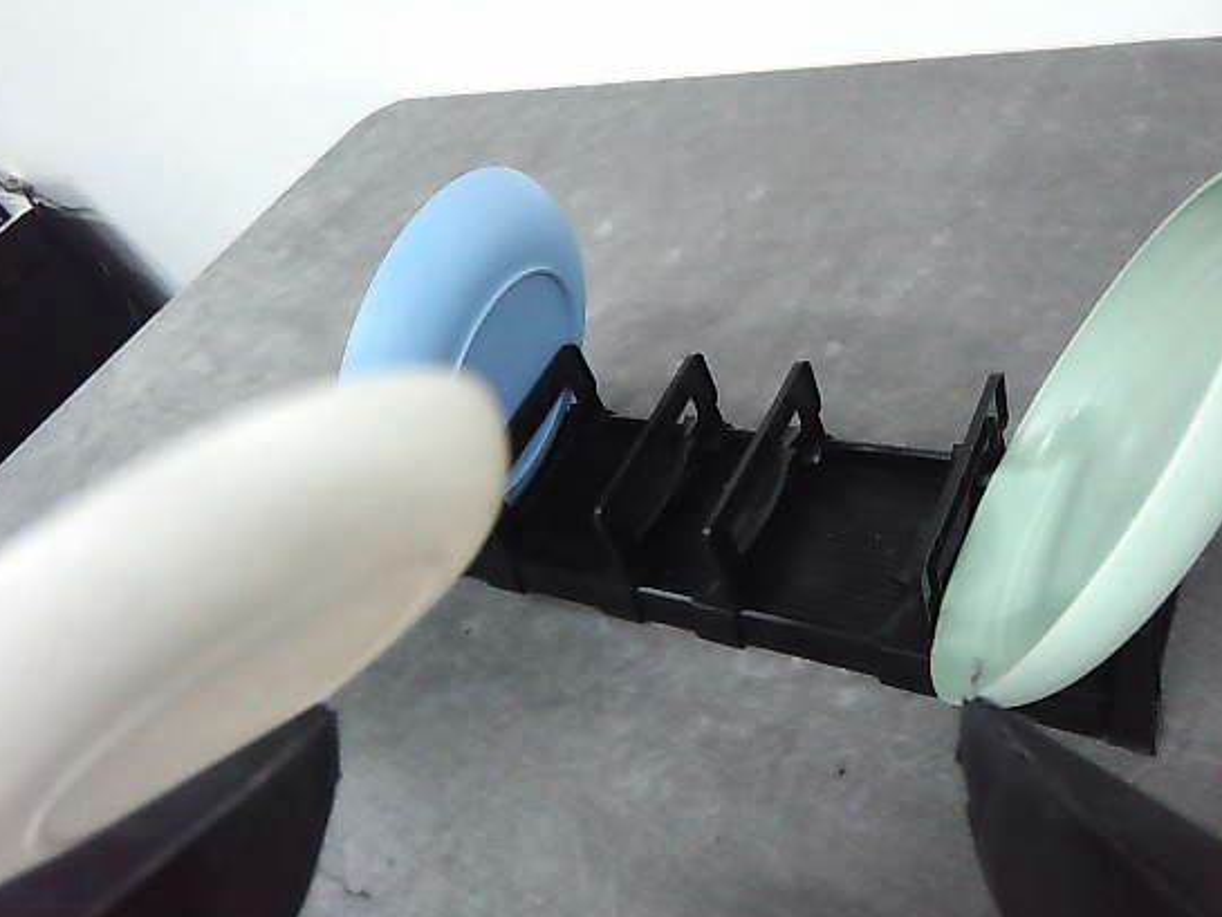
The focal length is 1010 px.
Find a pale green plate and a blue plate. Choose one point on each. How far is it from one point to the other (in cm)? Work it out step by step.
Pale green plate: pixel (1075, 541), depth: about 38.5 cm
Blue plate: pixel (478, 288), depth: about 44.0 cm
Difference across the image: about 25.8 cm
Depth difference = 44.0 - 38.5 = 5.5 cm
Total distance = sqrt(difference across the image^2 + depth difference^2) = sqrt(25.8^2 + 5.5^2) = 26.4 cm
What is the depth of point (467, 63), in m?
0.967
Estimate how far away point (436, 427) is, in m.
0.347
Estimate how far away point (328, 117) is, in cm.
113.5
